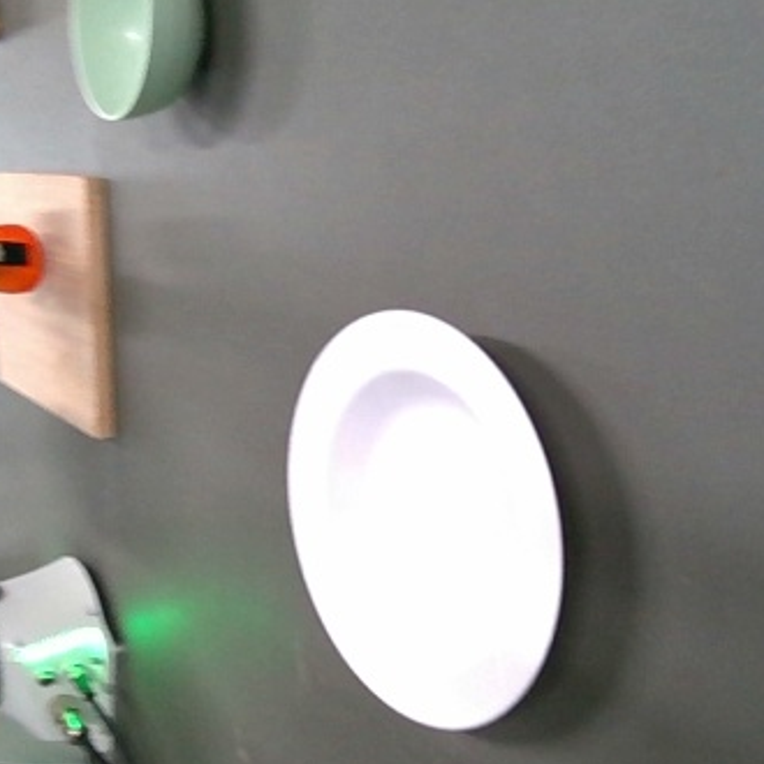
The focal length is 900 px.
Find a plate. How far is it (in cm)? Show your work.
Location: (424, 512)
Edges: (384, 314), (466, 727)
Apparent span = sqrt((466 - 384)^2 + (727 - 314)^2) = 421 px
Physical span: about 21.3 cm
Distance from the camera = focal length * physical span / apparent span = 900 * 21.3 / 421 = 45.5 cm
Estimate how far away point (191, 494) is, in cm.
74.2
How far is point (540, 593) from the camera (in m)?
0.402
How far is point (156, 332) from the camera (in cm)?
74.6
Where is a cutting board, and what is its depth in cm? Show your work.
Location: (49, 332)
Edges: (41, 174), (53, 410)
Apparent span = sqrt((53 - 41)^2 + (410 - 174)^2) = 236 px
Physical span: about 23.5 cm
Distance from the camera = focal length * physical span / apparent span = 900 * 23.5 / 236 = 89.6 cm
